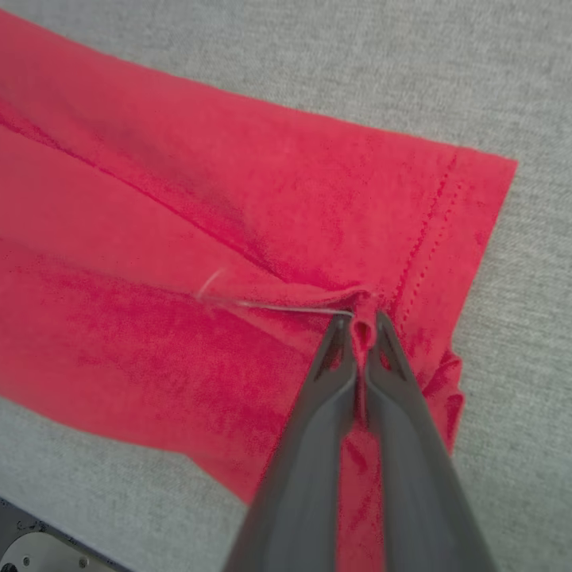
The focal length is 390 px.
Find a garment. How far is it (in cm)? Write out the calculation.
Position in the image: (86, 197)
Edges: (84, 429), (186, 80)
Size in pixels = √((186 - 84)² + (429 - 80)²) = 364 px
Real size ≈ 12.7 cm
Distance from the camera = focal length × real size / size in pixels = 390 × 12.7 / 364 = 13.6 cm
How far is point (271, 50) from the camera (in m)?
0.136
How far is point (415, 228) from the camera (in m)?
0.114
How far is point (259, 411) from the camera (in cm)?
12.3
